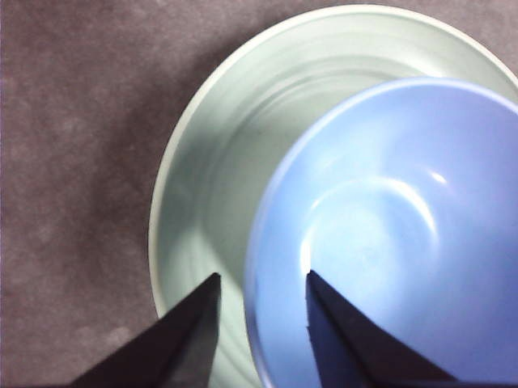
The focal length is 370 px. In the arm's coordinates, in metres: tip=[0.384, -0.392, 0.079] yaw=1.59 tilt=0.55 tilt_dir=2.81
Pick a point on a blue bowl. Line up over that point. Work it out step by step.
Blue bowl: at (392, 198)
Where the gripper would land: (265, 281)
Gap right in the picture ~ 0.066 m
Gap up in the picture ~ 0.034 m
Picture right, in the arm's axes = (cos(yaw), sin(yaw)) = (cos(1.59), sin(1.59)) = (-0.019, 1.000)
Picture up, in the arm's axes = (-sin(yaw), cos(yaw)) = (-1.000, -0.019)
Move = gap right * picture right + gap up * picture up = 0.066 * (-0.019, 1.000) + 0.034 * (-1.000, -0.019) = (-0.035, 0.065) m
Goal = tip + move = (0.384, -0.392) + (-0.035, 0.065) = (0.349, -0.327) m
Length of the move = sqrt((-0.035)**2 + 0.065**2) = 0.074 m
Lined up to begin with (within 0.02 m)? 0.074 >= 0.02, so no
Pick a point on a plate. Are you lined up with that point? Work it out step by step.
Plate: at (324, 54)
Where the gripper would land: (265, 281)
Gap right in the picture ~ 0.031 m
Gap up in the picture ~ 0.097 m
Picture right, in the arm's axes = (cos(yaw), sin(yaw)) = (cos(1.59), sin(1.59)) = (-0.019, 1.000)
Picture up, in the arm's axes = (-sin(yaw), cos(yaw)) = (-1.000, -0.019)
Move = gap right * picture right + gap up * picture up = 0.031 * (-0.019, 1.000) + 0.097 * (-1.000, -0.019) = (-0.098, 0.029) m
Goal = tip + move = (0.384, -0.392) + (-0.098, 0.029) = (0.286, -0.363) m
Length of the move = sqrt((-0.098)**2 + 0.029**2) = 0.102 m
Lined up (within 0.02 m)? 0.102 >= 0.02, so no
